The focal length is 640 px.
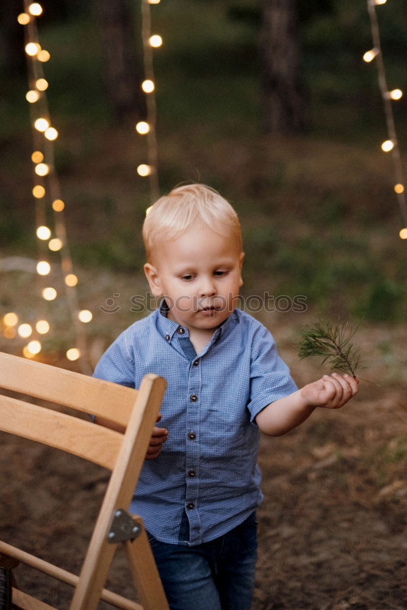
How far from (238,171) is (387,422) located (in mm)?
4524

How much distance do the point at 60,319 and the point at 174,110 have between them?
5.51m

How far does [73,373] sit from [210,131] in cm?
747

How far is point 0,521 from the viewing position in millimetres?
2562

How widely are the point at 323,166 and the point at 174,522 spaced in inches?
233

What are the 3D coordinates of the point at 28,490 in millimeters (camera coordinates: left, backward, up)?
(757, -2768, -803)

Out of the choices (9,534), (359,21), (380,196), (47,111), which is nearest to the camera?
(9,534)

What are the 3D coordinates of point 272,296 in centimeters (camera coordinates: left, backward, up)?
(-54, -503, 6)

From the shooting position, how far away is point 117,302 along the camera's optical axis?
4.90m

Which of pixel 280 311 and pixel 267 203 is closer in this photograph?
pixel 280 311

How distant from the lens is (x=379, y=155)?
23.2 feet

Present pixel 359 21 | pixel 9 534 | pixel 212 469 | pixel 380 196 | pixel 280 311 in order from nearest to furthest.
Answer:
pixel 212 469 < pixel 9 534 < pixel 280 311 < pixel 380 196 < pixel 359 21

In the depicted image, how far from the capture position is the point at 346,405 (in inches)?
135

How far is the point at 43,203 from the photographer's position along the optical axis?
7086mm

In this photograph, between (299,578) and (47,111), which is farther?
(47,111)

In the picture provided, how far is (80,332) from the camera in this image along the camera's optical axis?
4004 millimetres

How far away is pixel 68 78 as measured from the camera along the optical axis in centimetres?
1041

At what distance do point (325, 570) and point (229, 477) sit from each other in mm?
850

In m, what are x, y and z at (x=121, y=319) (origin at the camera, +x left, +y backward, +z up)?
(0.59, -4.60, -0.11)

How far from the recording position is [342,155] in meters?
7.16

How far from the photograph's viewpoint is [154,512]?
5.23 ft

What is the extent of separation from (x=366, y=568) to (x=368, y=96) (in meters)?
8.33

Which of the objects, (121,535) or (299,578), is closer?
(121,535)
